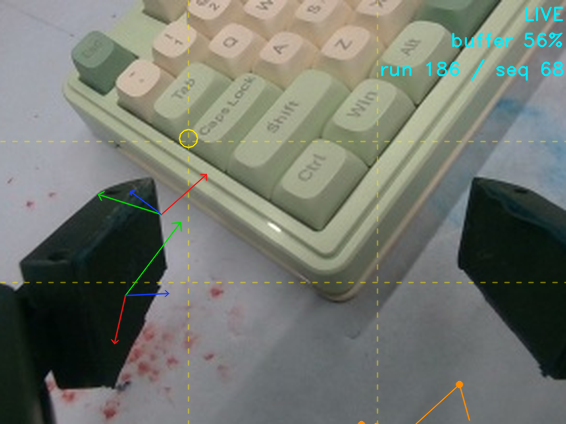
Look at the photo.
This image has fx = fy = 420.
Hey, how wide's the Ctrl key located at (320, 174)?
0.8 inches or so.
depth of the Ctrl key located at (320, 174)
About 4.4 inches from the camera.
